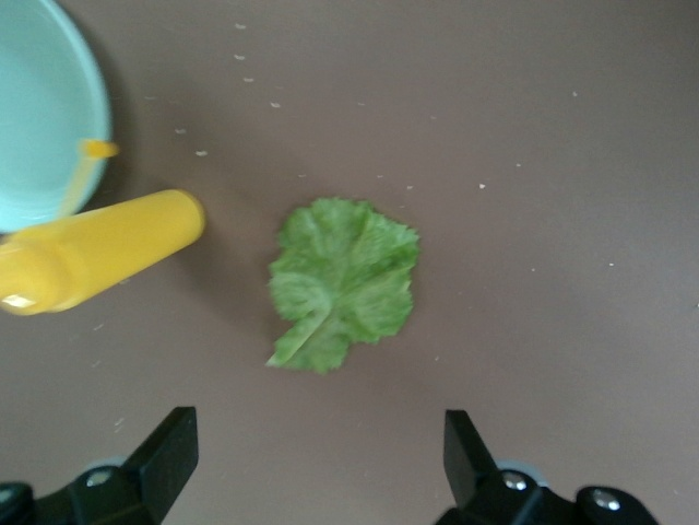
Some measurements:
### To have a horizontal scan of the image reach the lettuce leaf @ (x=341, y=273) before the yellow plastic squeeze bottle @ (x=59, y=263), should it begin at the right or left edge?
right

### Suppose the yellow plastic squeeze bottle @ (x=59, y=263) and a cup placed at the exact middle of the image trade positions. Which way does the yellow plastic squeeze bottle @ (x=59, y=263) travel, right or left?
right

